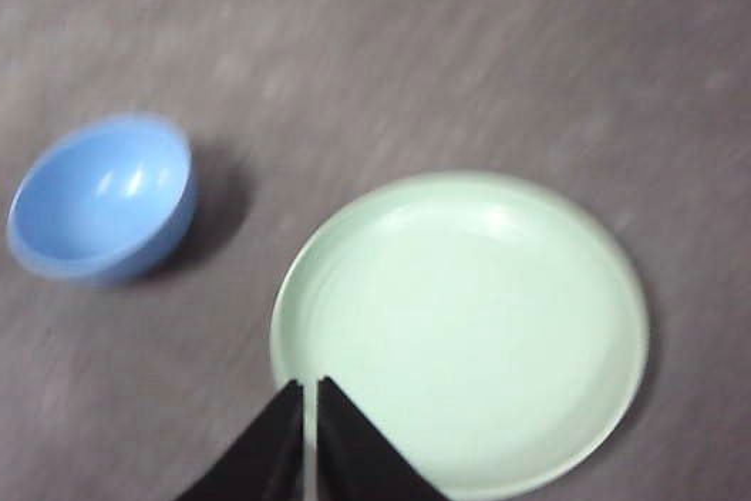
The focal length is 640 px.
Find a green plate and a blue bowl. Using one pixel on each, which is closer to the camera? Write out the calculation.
Green plate: pixel (464, 301), depth: about 38.5 cm
Blue bowl: pixel (104, 205), depth: about 50.6 cm
Comparison: 38.5 < 50.6
Answer: green plate
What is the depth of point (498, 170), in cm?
43.6
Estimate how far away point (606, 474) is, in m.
0.318
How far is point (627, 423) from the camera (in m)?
0.328
